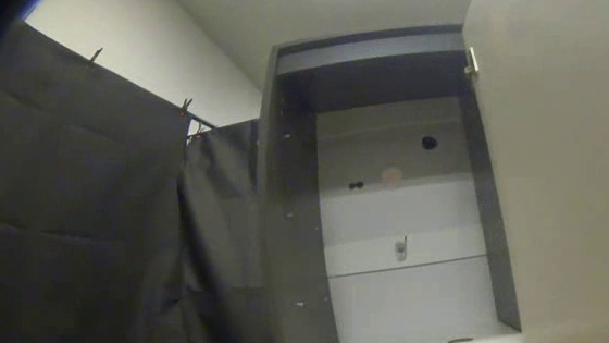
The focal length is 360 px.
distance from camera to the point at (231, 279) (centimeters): 108
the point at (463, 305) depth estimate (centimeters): 58
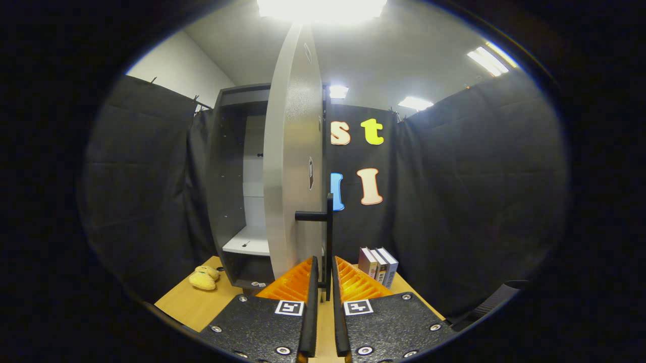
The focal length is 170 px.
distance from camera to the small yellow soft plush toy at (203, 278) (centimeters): 44
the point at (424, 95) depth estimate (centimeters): 202
